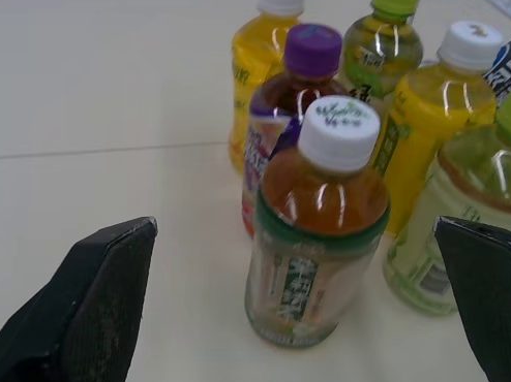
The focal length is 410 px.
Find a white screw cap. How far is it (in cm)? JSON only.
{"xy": [338, 135], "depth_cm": 15.5}
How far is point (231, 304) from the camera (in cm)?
26.5
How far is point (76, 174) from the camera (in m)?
0.343
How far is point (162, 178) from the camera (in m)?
0.347
